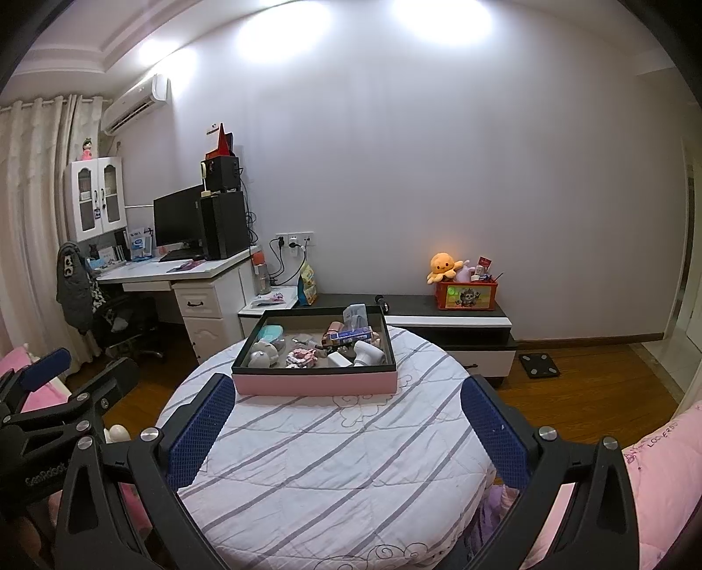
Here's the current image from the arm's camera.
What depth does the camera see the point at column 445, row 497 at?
0.243 m.
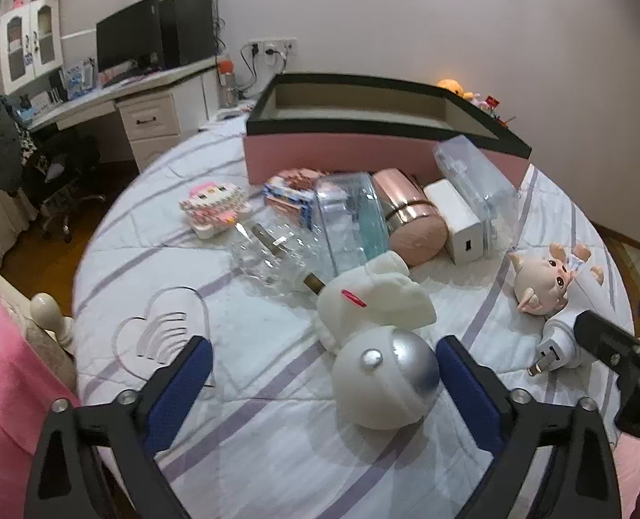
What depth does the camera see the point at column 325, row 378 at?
0.122 m.
